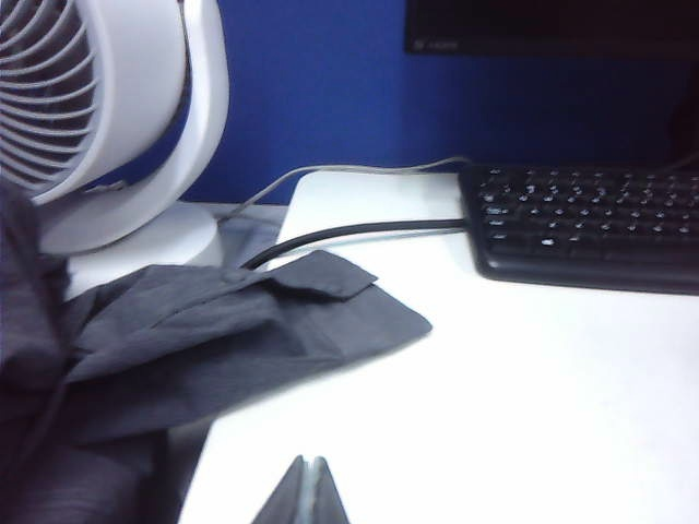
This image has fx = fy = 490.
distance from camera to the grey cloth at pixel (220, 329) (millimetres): 220
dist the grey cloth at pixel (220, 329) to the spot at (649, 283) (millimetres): 271
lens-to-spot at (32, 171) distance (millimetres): 303
